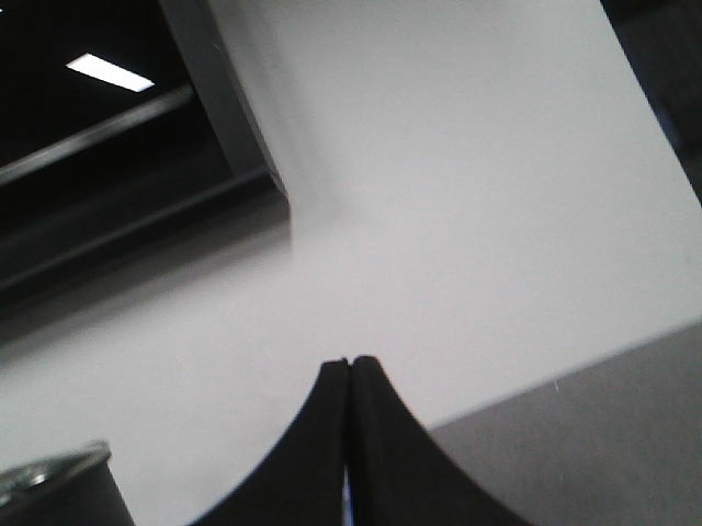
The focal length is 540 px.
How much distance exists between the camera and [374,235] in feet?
1.963

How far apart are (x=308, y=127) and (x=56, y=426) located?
44.0cm

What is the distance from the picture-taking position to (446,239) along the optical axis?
0.596 m

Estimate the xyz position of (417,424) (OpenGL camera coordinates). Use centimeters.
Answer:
(1.1, -2.8, -8.8)

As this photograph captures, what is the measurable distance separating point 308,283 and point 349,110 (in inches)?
7.78

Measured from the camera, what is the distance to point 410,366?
1.936 feet

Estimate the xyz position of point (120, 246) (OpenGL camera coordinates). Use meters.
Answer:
(-0.226, 0.004, -0.539)

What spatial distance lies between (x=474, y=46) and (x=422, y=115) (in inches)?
3.70

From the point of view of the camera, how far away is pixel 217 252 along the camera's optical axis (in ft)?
1.981

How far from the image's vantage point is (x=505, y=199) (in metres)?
0.596

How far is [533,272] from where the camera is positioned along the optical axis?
23.36 inches

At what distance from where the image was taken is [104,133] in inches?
21.87

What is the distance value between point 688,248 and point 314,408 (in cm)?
62.7

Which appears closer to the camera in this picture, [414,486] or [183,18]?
[414,486]

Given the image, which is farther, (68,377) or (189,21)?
(68,377)

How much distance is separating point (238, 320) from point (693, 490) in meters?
0.434

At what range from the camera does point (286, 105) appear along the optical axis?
602 mm

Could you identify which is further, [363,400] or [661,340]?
[661,340]

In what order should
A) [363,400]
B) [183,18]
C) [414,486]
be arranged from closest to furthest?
1. [414,486]
2. [363,400]
3. [183,18]

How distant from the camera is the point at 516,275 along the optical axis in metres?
0.593

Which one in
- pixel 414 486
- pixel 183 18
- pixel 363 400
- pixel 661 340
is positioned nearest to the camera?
pixel 414 486

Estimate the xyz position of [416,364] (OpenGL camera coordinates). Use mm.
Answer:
(75, -125, -590)

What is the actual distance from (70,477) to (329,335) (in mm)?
321
